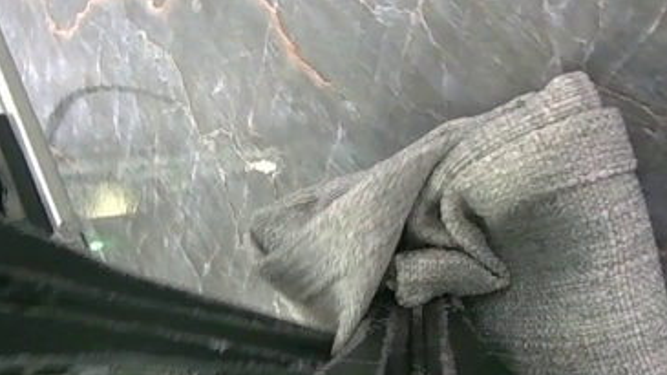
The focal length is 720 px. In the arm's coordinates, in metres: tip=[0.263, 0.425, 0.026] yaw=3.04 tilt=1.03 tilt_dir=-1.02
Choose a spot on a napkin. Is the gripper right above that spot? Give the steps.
Napkin: at (571, 242)
Spot straight below the gripper: (420, 304)
Gap right in the image ≈ 0.037 m
Gap up in the image ≈ 0.018 m
Image right, in the arm's axes = (cos(yaw), sin(yaw)) = (cos(3.04), sin(3.04)) = (-0.995, 0.101)
Image up, in the arm's axes = (-sin(yaw), cos(yaw)) = (-0.101, -0.995)
Move = gap right · image right + gap up · image up = 0.037 · (-0.995, 0.101) + 0.018 · (-0.101, -0.995) = (-0.039, -0.014) m
New position = tip + move = (0.263, 0.425) + (-0.039, -0.014) = (0.224, 0.411) m
Length of the move = √((-0.039)² + (-0.014)²) = 0.041 m
Lined up (within 0.02 m)? 0.041 ≥ 0.02, so no
